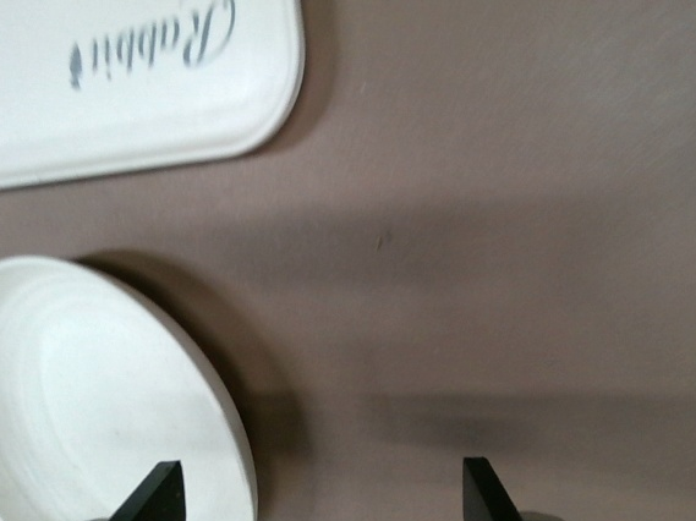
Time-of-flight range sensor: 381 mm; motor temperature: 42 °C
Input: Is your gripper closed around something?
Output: No, it's open.
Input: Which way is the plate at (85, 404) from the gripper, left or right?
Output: left
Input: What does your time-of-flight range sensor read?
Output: My time-of-flight range sensor reads 381 mm.
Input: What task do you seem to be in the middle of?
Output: I seem to be moving my open gripper over a table to handle the white dishware.
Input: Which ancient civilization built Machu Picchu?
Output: Machu Picchu was built by the Inca civilization in the 15th century.
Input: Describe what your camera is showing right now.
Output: My open black gripper is above a brownish surface, with part of a round white dish at the lower left and part of a white tray-like item with dark lettering at the upper left.
